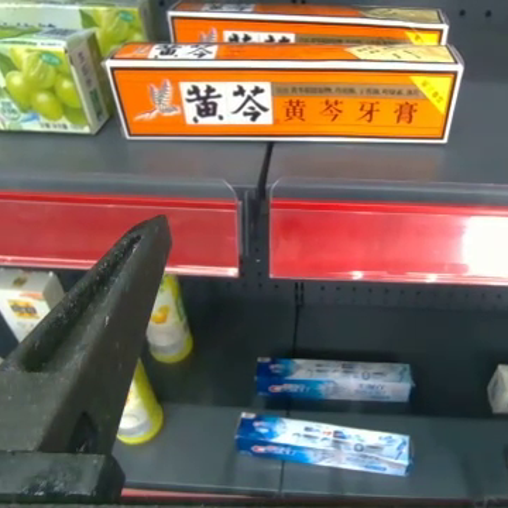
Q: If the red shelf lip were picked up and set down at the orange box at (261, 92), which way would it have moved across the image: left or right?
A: left
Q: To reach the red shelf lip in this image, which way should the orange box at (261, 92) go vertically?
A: down
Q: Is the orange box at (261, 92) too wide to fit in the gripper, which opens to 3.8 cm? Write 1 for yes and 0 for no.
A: 1
